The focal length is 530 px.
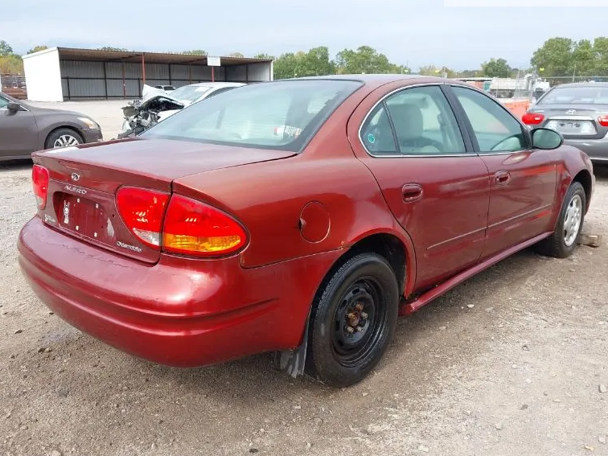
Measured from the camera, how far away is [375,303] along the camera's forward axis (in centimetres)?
277

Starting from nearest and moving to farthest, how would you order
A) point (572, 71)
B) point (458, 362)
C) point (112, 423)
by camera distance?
point (112, 423), point (458, 362), point (572, 71)

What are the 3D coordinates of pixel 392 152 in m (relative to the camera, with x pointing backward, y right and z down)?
(-2.81, 0.47, -0.40)

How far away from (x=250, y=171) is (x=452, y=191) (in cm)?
136

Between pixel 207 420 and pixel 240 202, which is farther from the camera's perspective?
pixel 207 420

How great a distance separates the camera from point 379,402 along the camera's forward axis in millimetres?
2576

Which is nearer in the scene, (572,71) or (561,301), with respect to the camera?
(561,301)

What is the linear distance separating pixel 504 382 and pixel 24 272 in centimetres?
248

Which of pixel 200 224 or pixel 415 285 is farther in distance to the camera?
pixel 415 285

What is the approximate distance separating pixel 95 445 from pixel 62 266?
2.52 feet

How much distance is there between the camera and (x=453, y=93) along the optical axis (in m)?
3.43

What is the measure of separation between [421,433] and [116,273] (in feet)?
4.82

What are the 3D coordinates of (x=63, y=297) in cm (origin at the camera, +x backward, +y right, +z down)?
(-230, -104, 30)

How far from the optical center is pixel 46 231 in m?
2.59

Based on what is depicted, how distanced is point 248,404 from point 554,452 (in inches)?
52.7

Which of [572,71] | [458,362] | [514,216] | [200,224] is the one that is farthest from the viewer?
[572,71]

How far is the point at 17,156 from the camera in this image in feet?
27.8

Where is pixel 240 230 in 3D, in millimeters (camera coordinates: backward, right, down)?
(-2019, -242, 9)

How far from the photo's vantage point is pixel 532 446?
228cm

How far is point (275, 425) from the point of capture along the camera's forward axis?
2392 millimetres

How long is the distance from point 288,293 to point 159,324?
531mm

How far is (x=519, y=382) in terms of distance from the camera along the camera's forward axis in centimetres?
276

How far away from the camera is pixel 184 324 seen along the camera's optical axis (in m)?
1.98
